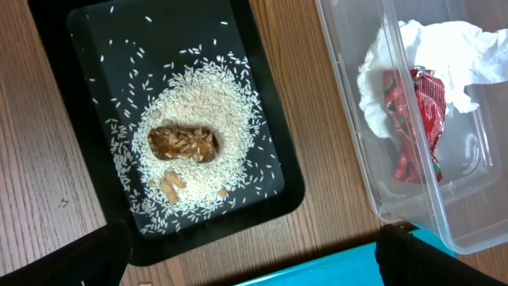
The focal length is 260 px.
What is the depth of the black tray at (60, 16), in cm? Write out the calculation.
True size ≈ 19.0 cm
Opposite edges: (77, 137), (268, 68)
Size in the image = √((268 − 77)² + (137 − 68)²) = 203 px
Distance from the camera = focal length × true size ÷ size in the image = 260 × 19.0 ÷ 203 = 24.3 cm
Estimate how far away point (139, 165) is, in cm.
26.7
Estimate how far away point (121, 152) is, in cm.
26.5
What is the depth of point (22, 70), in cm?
24.9
